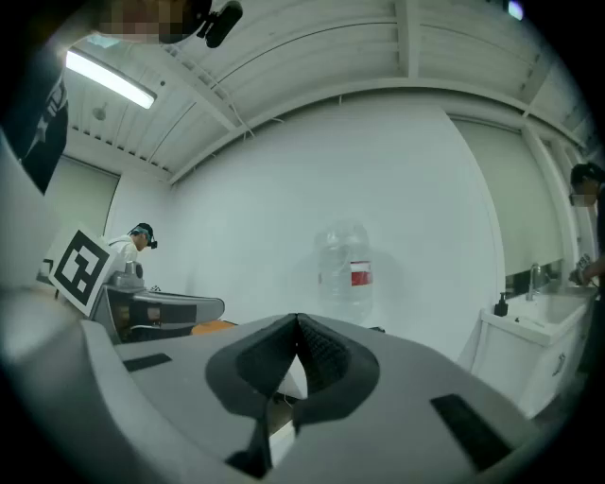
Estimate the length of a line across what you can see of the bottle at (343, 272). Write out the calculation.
Physical size ≈ 23.6 cm
Edge pixels: (318, 274), (371, 271)
Size in the image = sqrt((371 - 318)^2 + (274 - 271)^2) = 53 px
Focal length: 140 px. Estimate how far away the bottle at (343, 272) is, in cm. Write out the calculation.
Distance from the camera = focal length * physical size / size in the image = 140 * 23.6 / 53 = 62.3 cm
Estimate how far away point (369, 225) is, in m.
0.809
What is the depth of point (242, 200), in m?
1.235
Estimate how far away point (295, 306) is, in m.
0.882
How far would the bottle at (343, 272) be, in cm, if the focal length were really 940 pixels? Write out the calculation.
Distance from the camera = focal length * physical size / size in the image = 940 * 23.6 / 53 = 418.6 cm
